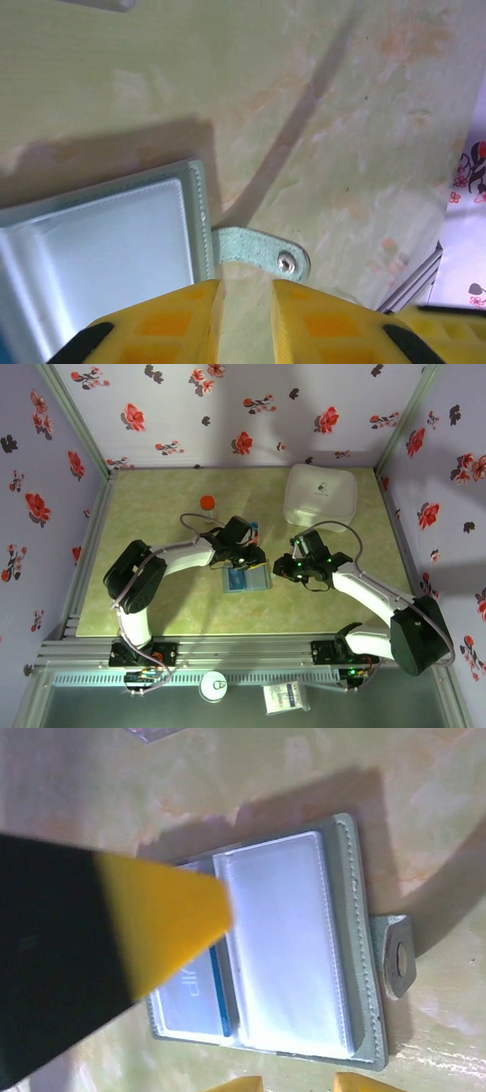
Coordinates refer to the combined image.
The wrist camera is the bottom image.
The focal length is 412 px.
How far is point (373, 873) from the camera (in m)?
0.16
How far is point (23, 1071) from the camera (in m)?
0.09
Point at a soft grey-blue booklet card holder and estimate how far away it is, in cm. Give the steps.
Pixel: (278, 944)
Endpoints: (272, 1052), (305, 827)
Apparent size = √((305 − 272)² + (1052 − 827)²) = 227 px
Real size ≈ 10.5 cm
Distance from the camera = focal length × real size ÷ apparent size = 412 × 10.5 ÷ 227 = 19.1 cm
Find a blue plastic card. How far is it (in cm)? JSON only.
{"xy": [195, 997], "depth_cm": 22.3}
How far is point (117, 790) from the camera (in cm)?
25.2
